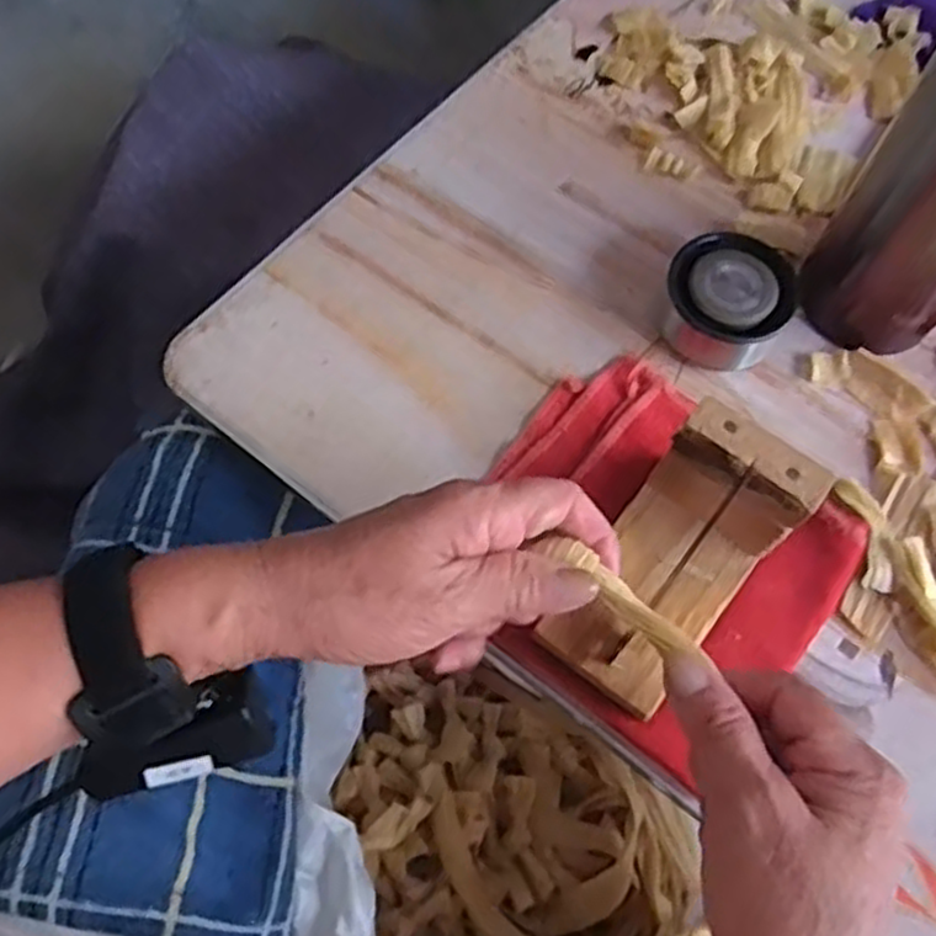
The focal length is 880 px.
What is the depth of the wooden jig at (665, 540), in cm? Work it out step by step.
Endpoints: (775, 434), (591, 684)
Physical size ≈ 13.0 cm
Size in the image = √((775 - 591)² + (684 - 434)²) = 310 px
Depth = focal length · physical size / size in the image = 880 · 13.0 / 310 = 36.9 cm
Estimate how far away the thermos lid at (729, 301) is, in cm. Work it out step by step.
Endpoints: (729, 231), (729, 371)
Physical size ≈ 7.1 cm
Size in the image = 371 - 231 = 140 px
Depth = focal length · physical size / size in the image = 880 · 7.1 / 140 = 44.6 cm
